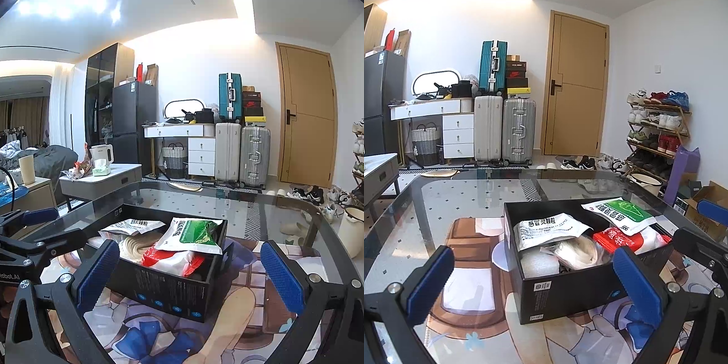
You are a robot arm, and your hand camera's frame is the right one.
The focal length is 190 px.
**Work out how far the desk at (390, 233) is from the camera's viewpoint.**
0.231 m, roughly.

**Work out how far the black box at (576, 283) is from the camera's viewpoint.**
0.135 m, roughly.

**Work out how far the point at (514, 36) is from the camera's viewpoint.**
1.910 m, roughly.

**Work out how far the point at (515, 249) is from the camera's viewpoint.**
0.151 m, roughly.

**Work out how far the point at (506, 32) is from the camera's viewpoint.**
1.861 m, roughly.

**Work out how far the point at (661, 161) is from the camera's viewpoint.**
1.609 m, roughly.

